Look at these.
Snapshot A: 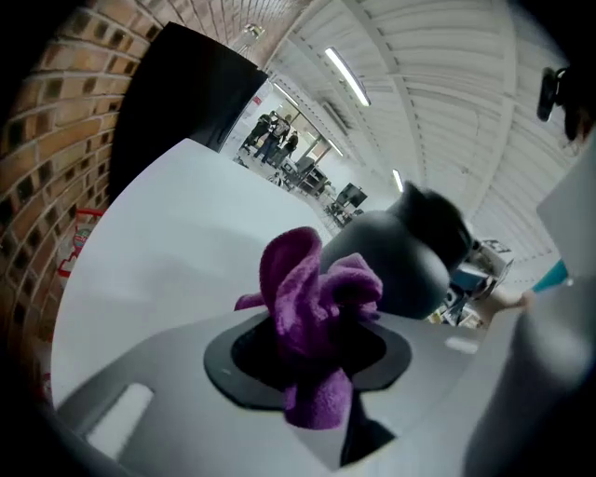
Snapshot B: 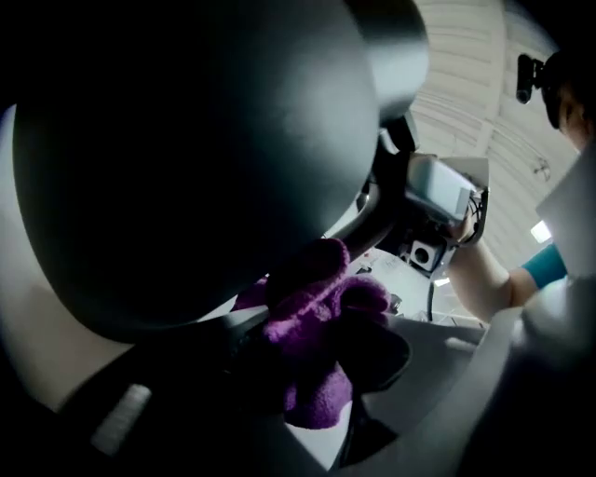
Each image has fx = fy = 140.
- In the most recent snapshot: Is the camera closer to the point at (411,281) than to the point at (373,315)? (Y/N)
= N
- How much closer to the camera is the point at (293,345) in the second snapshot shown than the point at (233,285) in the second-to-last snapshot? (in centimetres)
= 8.4
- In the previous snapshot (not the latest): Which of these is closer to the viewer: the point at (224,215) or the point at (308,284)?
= point at (308,284)
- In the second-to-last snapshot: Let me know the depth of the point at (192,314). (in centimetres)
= 9.8
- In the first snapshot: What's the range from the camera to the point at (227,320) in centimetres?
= 7.2
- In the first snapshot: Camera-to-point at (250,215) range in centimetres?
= 28.7
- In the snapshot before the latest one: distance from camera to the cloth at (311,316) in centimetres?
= 7.8
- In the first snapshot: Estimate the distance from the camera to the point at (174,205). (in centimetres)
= 16.0
